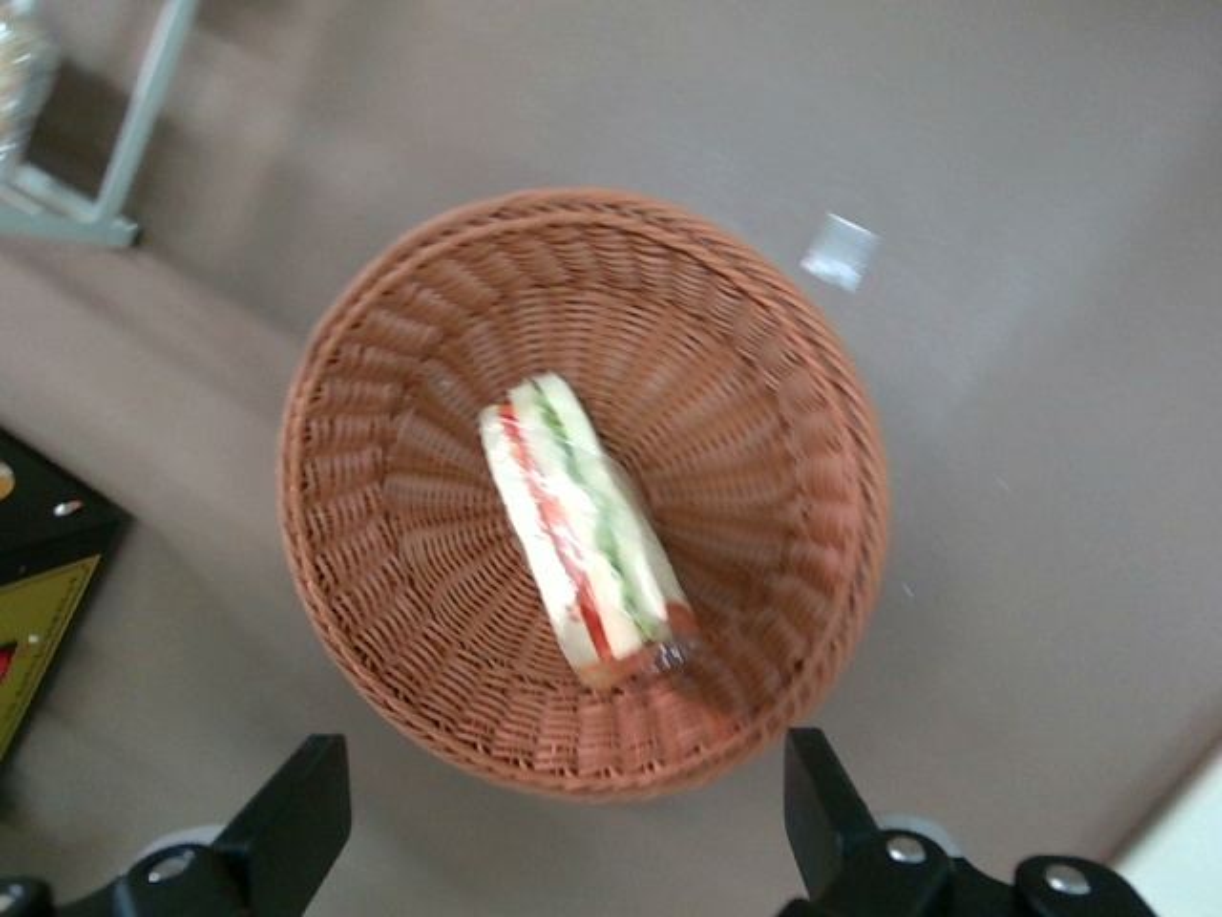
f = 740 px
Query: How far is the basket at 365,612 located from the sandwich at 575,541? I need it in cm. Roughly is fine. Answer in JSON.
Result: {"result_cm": 15}
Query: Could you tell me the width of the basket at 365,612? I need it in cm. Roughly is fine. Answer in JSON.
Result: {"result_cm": 29}
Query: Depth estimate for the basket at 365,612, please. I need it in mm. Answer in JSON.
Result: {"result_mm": 395}
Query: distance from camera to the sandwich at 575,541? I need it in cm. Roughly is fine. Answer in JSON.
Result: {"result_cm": 31}
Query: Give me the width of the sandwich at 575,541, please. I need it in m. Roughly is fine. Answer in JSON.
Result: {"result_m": 0.05}
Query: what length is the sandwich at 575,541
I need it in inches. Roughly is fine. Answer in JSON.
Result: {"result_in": 6}
